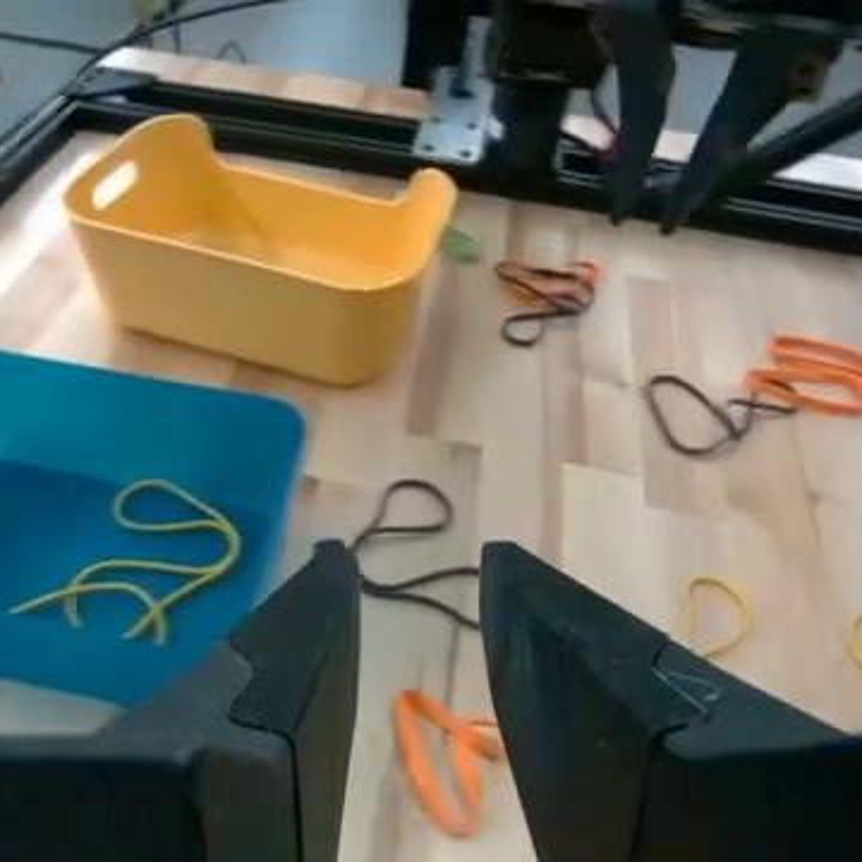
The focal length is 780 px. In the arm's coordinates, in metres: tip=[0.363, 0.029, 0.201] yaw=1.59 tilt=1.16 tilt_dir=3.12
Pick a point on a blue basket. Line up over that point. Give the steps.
Blue basket: at (44, 432)
Where the gripper would land: below the picture
Gap right in the picture ≈ -0.144 m
Gap up in the picture ≈ 0.206 m
Picture right, in the arm's axes = (cos(yaw), sin(yaw)) = (cos(1.59), sin(1.59)) = (-0.019, 1.000)
Picture up, in the arm's axes = (-sin(yaw), cos(yaw)) = (-1.000, -0.019)
Move = gap right · picture right + gap up · picture up = -0.144 · (-0.019, 1.000) + 0.206 · (-1.000, -0.019) = (-0.203, -0.148) m
New position = tip + move = (0.363, 0.029) + (-0.203, -0.148) = (0.160, -0.119) m
Distance to move = √((-0.203)² + (-0.148)²) = 0.251 m
Already lined up (within 0.02 m)? 0.251 ≥ 0.02, so no
